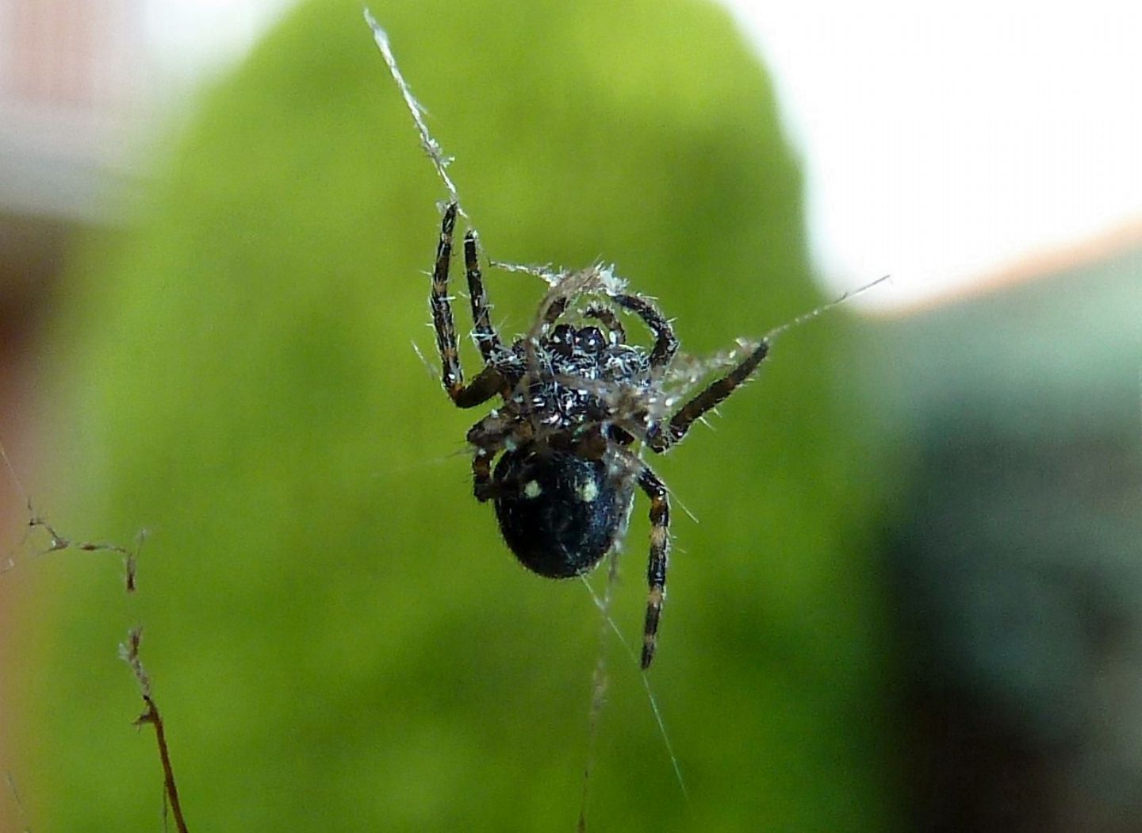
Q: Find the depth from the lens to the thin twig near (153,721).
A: About 4.9cm
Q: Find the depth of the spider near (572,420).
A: About 5.2cm
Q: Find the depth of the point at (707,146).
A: About 7.2cm
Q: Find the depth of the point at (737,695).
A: About 7.5cm
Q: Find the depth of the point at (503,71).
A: About 7.2cm
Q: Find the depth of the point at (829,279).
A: About 7.5cm
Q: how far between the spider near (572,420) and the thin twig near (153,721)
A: About 1.9cm
